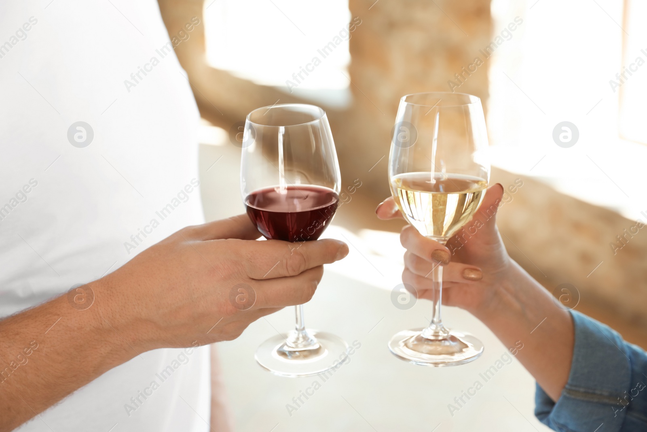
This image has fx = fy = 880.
In three-dimensional space, how far apart are pixel column 97, row 45 and the wine glass with red wine at column 291, row 212? Tell me briefly.
Answer:
roughly 26.1 cm
In three-dimensional space, how far apart are pixel column 278, row 248 and the wine glass with white wine at column 437, row 201? Tell me briefly.
Answer:
roughly 12.7 cm
In three-dimensional space, how far apart are pixel column 558, row 332 and pixel column 446, row 162? Tell me briefly.
Answer:
roughly 21.9 cm
